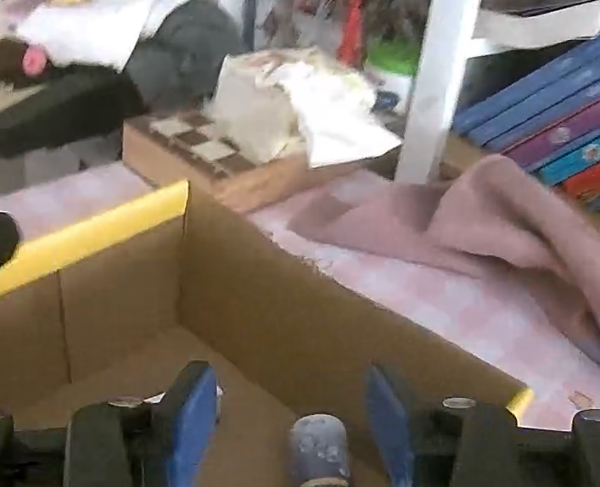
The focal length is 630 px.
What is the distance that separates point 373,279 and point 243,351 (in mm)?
159

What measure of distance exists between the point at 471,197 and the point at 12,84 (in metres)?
0.57

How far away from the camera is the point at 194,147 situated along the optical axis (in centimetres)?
56.7

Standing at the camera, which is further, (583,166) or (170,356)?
(583,166)

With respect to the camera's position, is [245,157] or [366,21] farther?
[366,21]

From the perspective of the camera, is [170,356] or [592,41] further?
[592,41]

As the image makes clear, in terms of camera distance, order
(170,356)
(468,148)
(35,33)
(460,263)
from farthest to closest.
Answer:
(35,33) → (468,148) → (460,263) → (170,356)

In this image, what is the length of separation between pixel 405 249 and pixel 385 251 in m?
0.02

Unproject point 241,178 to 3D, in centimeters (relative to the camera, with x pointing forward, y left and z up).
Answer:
(54.1, 5.0, 5.6)

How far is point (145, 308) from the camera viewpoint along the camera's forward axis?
0.40 m

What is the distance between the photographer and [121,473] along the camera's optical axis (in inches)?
2.91

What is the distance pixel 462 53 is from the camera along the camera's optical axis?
1.856ft

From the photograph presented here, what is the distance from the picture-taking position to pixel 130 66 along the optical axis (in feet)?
2.35

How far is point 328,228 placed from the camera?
1.765 feet

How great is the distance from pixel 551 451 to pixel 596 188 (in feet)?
1.87

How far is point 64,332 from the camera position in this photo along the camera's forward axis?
1.158 feet

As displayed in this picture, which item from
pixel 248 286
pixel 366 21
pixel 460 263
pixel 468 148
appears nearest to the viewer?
pixel 248 286

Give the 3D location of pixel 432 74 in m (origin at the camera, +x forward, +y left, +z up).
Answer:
(0.588, -0.128, 0.163)

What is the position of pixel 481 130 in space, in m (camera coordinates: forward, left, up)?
(0.663, -0.198, 0.123)

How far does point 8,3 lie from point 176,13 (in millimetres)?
289

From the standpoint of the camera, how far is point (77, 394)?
1.230ft

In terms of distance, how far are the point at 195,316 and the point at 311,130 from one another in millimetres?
166

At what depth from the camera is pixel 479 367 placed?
0.28 meters
